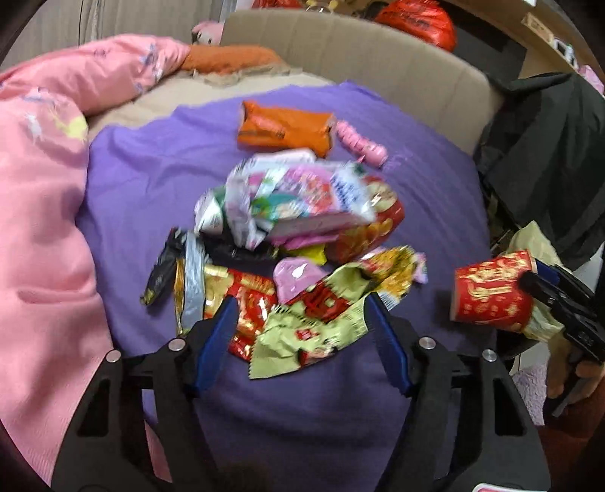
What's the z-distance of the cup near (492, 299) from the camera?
0.132 meters
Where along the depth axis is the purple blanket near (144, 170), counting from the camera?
0.226 meters
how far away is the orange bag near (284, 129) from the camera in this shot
0.265 meters
